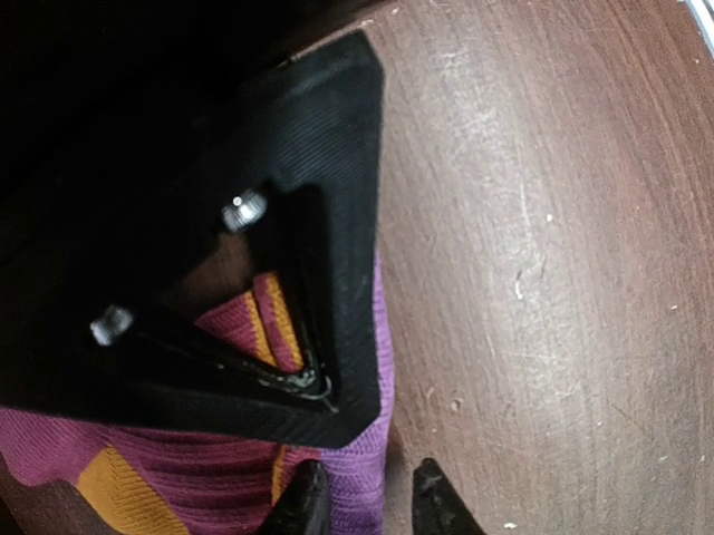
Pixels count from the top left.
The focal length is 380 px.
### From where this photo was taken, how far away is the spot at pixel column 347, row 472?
roughly 8.8cm

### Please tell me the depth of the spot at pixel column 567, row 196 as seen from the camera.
roughly 9.9cm

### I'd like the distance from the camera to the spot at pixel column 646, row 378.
roughly 10.5cm

